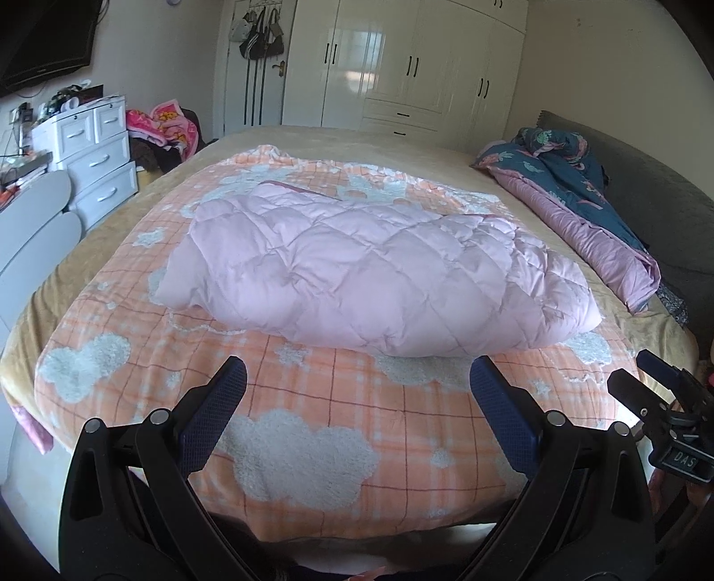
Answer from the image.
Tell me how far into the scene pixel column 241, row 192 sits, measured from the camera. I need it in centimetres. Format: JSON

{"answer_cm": 58.4}

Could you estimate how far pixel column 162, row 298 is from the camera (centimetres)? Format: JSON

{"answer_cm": 21.1}

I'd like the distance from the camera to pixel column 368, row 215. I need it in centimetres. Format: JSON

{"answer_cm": 33.0}

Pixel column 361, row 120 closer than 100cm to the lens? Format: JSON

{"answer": false}

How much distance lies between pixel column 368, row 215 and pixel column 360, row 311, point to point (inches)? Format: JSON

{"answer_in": 5.4}

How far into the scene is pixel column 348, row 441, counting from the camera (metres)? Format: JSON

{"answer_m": 0.224}

